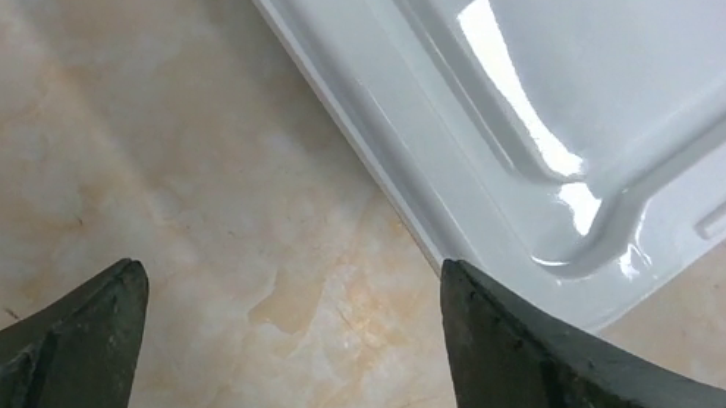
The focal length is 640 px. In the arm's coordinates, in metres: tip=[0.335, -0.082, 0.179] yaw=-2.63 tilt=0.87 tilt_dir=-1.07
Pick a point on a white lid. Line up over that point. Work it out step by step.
White lid: at (585, 107)
Spot straight below the gripper: (286, 235)
Error right in the picture ≈ 0.078 m
Error up in the picture ≈ 0.042 m
Picture right, in the arm's axes = (cos(yaw), sin(yaw)) = (cos(-2.63), sin(-2.63)) = (-0.872, -0.490)
Picture up, in the arm's axes = (-sin(yaw), cos(yaw)) = (0.490, -0.872)
Move = error right × picture right + error up × picture up = 0.078 × (-0.872, -0.490) + 0.042 × (0.490, -0.872) = (-0.047, -0.075) m
New position = tip + move = (0.335, -0.082) + (-0.047, -0.075) = (0.288, -0.157) m
Distance to move = √((-0.047)² + (-0.075)²) = 0.089 m
Lined up before moving (within 0.02 m)? 0.089 ≥ 0.02, so no
